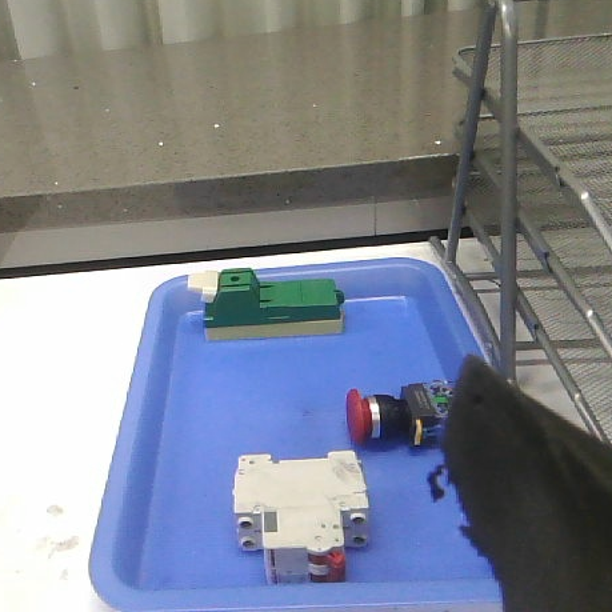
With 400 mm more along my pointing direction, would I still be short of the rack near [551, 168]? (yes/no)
No
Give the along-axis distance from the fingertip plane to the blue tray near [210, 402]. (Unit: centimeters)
33.4
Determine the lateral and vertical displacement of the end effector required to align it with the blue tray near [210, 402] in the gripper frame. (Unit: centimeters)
left by 0.1 / down by 20.0
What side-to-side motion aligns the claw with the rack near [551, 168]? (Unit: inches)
right by 7.4
